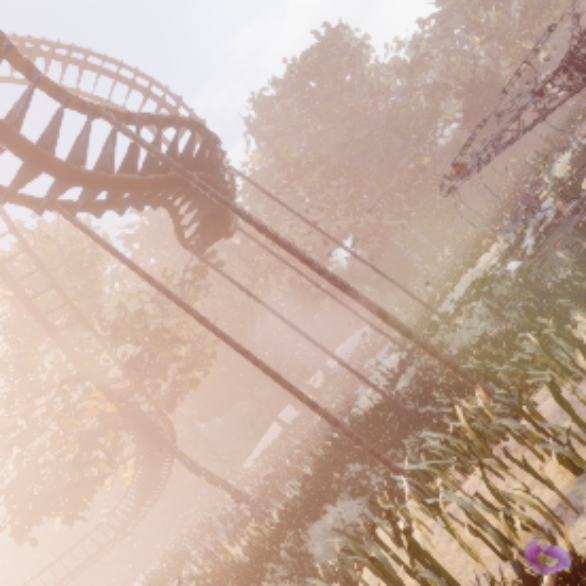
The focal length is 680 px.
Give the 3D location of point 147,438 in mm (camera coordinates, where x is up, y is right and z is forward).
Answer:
(-7290, -7368, 32415)

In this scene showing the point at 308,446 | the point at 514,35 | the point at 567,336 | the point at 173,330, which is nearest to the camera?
the point at 567,336

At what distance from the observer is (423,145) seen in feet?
269

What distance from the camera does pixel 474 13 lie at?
85.7 meters

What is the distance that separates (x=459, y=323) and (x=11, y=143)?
67.8ft

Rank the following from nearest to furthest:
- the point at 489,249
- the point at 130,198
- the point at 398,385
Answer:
the point at 130,198 < the point at 398,385 < the point at 489,249

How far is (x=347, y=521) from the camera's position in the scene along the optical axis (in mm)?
19134

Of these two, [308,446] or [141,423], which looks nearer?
[141,423]

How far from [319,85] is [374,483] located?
64.3 m

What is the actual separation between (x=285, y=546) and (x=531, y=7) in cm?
7486

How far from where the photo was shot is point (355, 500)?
2006 cm

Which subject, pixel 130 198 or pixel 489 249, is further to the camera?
pixel 489 249

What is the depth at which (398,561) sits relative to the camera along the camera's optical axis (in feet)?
31.4

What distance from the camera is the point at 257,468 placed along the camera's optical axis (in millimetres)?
58271

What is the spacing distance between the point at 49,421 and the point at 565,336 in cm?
2572

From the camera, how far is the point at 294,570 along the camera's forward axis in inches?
741

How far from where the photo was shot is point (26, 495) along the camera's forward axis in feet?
102

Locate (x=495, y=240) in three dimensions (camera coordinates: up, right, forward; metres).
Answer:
(2.51, 10.22, 38.75)

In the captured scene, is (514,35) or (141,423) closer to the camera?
(141,423)

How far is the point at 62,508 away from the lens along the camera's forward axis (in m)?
30.9

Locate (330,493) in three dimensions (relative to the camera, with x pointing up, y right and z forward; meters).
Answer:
(-6.23, 0.97, 20.88)

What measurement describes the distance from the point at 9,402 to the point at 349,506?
1723 cm

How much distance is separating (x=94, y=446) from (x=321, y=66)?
57.7m
